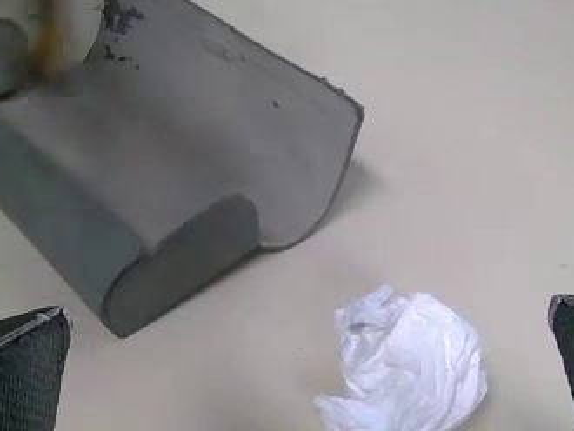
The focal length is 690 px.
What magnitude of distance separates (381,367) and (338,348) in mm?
32

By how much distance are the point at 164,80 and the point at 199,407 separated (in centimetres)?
16.2

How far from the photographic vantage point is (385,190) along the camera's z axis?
0.267 metres

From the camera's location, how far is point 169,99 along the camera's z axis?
29.8cm

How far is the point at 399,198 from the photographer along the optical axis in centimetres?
26.4

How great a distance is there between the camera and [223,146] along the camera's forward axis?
0.908ft

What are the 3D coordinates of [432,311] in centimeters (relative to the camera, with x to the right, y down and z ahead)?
(3.8, 2.5, 17.9)

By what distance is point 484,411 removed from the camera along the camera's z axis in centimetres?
19.1

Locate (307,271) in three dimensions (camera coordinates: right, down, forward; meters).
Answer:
(0.007, 0.019, 0.230)

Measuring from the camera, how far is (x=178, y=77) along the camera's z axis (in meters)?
0.291

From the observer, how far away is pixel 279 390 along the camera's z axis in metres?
0.191

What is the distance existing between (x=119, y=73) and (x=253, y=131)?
7.9 centimetres

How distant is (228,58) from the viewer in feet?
0.875

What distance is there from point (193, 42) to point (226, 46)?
0.019 meters

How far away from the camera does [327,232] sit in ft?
0.806

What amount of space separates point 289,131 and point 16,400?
19.7 centimetres

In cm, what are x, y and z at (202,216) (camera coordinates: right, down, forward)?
(-2.5, 0.0, 20.3)
